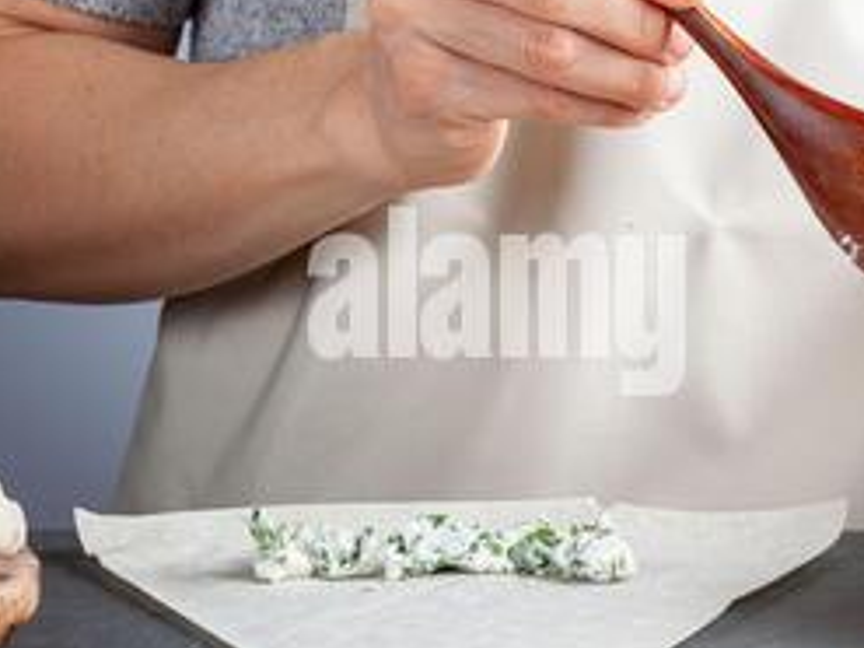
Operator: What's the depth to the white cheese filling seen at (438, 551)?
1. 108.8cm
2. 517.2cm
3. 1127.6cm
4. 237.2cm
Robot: 1
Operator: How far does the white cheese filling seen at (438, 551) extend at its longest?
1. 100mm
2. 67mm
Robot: 1
